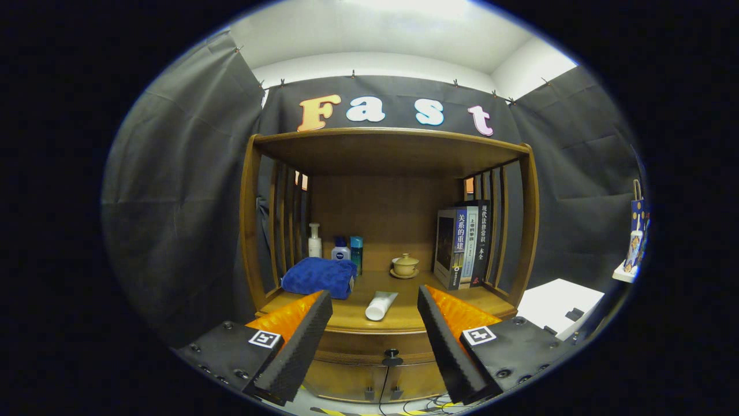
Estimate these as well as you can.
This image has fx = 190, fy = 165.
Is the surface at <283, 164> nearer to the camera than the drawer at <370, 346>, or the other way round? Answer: The drawer at <370, 346>
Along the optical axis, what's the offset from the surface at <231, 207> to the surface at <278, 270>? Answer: -0.464 meters
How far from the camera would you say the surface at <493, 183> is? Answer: 0.447 meters
